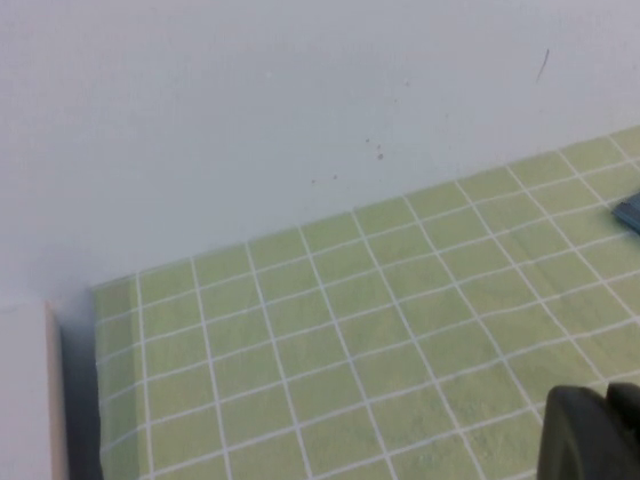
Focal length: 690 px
Q: How far is point (528, 344) from me, looking through this camera? Answer in a sentence.
A: Point (528, 344) sits about 491 mm away.
Q: Judge whether point (68, 238) lies more than 270 mm away from the camera.
A: yes
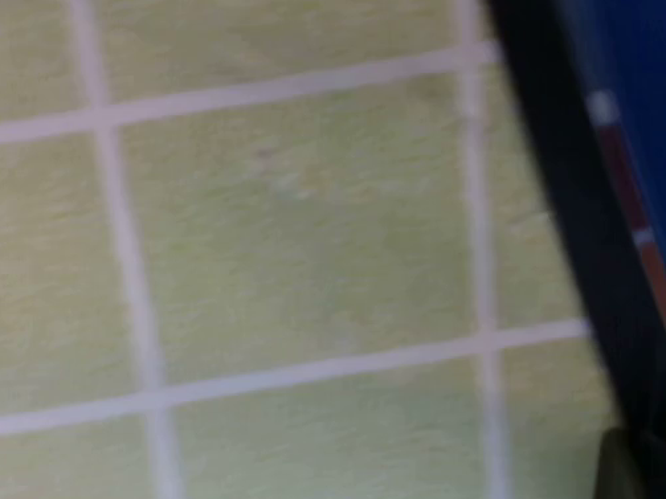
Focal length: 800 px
Q: How far is point (458, 449) from me, looking through this camera? Answer in a sentence.
A: Point (458, 449) sits about 136 mm away.
Q: Judge whether point (119, 58) lies more than 200 mm away from the camera.
A: no
